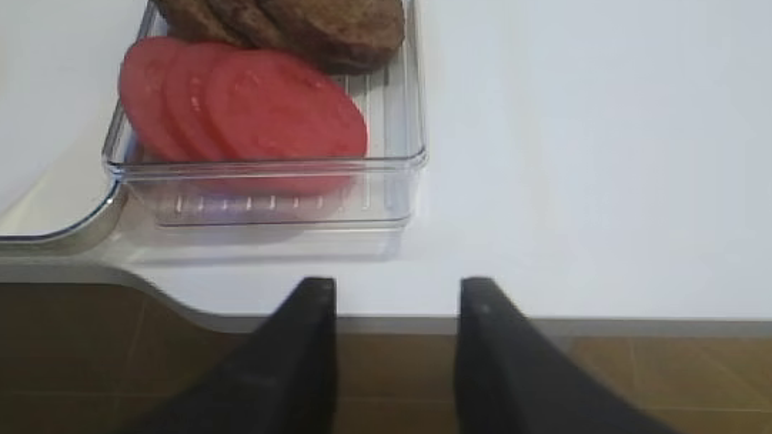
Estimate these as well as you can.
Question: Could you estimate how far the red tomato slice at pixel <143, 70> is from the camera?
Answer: 30.6 cm

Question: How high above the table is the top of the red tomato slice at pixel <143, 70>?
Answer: 5.7 cm

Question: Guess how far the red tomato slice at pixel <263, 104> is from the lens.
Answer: 32.1 cm

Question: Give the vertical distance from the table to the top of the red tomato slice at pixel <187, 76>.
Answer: 5.2 cm

